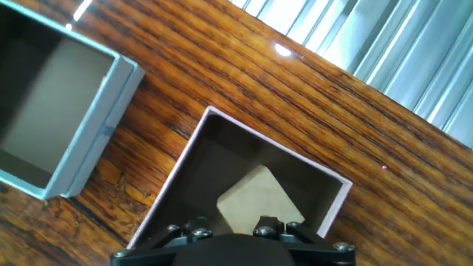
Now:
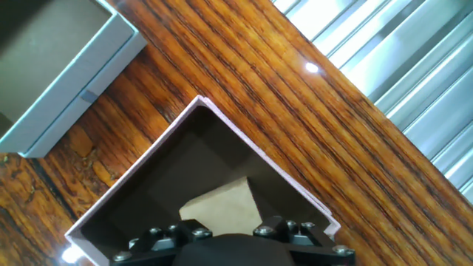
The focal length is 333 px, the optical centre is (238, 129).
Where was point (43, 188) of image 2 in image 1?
[85, 220]
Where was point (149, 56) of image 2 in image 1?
[150, 83]
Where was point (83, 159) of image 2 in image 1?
[115, 186]
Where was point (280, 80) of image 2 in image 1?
[268, 74]
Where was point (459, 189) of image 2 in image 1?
[443, 128]
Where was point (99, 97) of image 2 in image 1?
[116, 129]
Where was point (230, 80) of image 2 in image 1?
[225, 85]
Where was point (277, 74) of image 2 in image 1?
[264, 70]
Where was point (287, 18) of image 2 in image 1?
[260, 19]
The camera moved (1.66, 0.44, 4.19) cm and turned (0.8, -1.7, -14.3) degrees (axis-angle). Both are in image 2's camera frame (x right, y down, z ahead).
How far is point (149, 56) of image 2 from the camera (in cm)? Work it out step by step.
Same point in image 1: (150, 83)
Lens distortion: small
Without the rotation = (150, 83) rotated by (-0.8, 1.7, 14.3) degrees = (174, 69)
Shift in x = 174 - 149 = 25 px
Pixels from centre = 174 - 238 = -64 px
Depth = (focal length * move right - pixels from centre * move ahead) / shift = (333 * 1.66 - (-64) * 4.19) / 25 = (552.78 - (-268.16)) / 25 = 820.94 / 25 = 32.8 cm
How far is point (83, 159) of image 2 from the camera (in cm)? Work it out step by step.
Same point in image 1: (115, 186)
Lens distortion: small
Without the rotation = (115, 186) rotated by (-0.8, 1.7, 14.3) degrees = (115, 159)
Shift in x = 115 - 83 = 32 px
Pixels from centre = 115 - 238 = -123 px
Depth = (focal length * move right - pixels from centre * move ahead) / shift = (333 * 1.66 - (-123) * 4.19) / 32 = (552.78 - (-515.37)) / 32 = 1068.15 / 32 = 33.4 cm
